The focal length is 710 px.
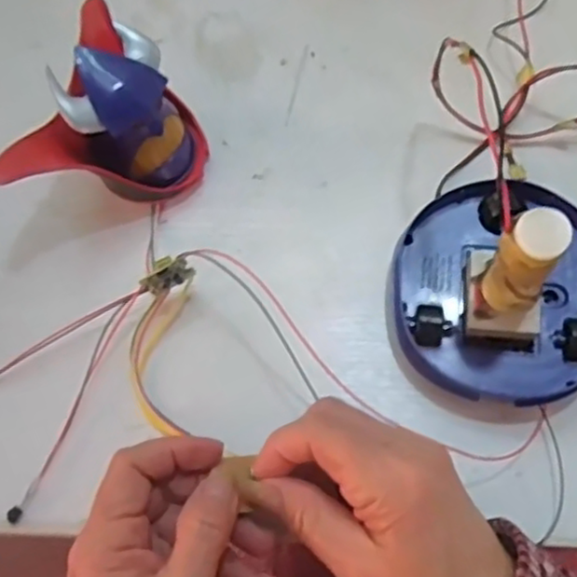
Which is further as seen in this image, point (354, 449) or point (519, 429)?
point (519, 429)

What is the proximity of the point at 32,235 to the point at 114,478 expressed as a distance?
0.156 m

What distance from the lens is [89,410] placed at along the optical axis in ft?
1.125

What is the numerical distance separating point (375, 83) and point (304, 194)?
0.280 feet

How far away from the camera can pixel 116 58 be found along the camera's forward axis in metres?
0.353

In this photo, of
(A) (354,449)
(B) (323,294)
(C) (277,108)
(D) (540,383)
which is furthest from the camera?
(C) (277,108)

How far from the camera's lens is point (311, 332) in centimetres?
36.5

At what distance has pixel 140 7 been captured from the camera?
441mm

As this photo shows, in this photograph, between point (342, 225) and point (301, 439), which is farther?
point (342, 225)

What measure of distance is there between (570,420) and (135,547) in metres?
0.211

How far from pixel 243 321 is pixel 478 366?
11.9cm

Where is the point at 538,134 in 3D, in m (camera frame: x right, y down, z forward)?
(0.141, -0.087, 0.403)

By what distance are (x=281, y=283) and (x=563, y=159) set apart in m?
0.174

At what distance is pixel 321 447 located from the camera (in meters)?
0.281

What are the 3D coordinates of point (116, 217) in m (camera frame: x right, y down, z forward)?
(-0.100, -0.041, 0.411)

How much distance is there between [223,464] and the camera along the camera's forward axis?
1.018ft

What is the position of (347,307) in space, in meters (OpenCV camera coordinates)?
(0.031, 0.010, 0.372)

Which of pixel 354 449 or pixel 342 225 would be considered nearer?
pixel 354 449

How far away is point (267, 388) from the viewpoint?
355 mm

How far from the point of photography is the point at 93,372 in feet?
1.143

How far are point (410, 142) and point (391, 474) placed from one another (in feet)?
0.698

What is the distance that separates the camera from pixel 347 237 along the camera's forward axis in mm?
389

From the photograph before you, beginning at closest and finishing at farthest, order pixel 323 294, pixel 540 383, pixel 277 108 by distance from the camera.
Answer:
1. pixel 540 383
2. pixel 323 294
3. pixel 277 108
